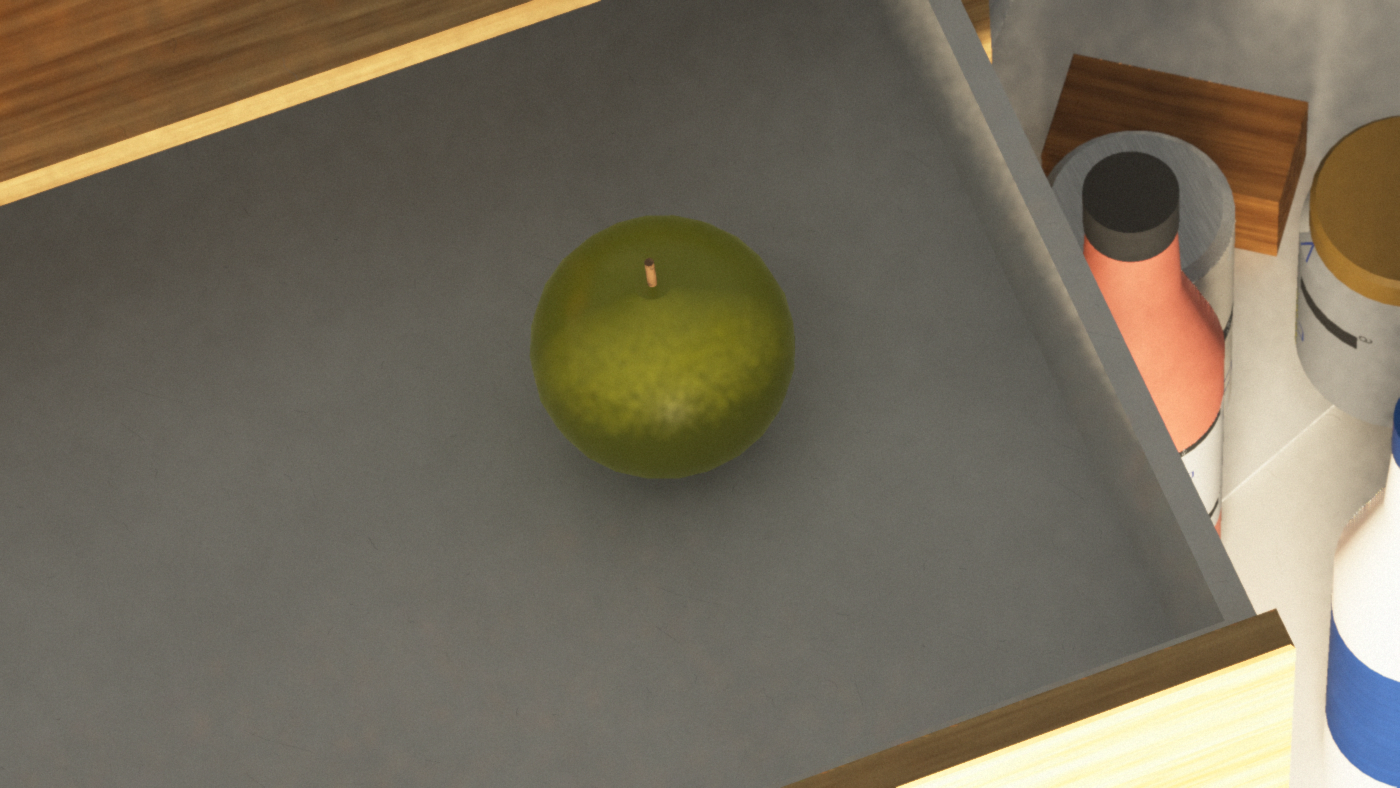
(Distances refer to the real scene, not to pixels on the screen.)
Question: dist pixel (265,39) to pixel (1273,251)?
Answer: 0.59 m

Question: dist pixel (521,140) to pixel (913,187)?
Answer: 0.11 m

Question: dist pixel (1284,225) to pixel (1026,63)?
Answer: 0.12 m

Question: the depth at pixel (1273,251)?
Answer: 1.84 m

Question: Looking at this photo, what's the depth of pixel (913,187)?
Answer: 1.41 m

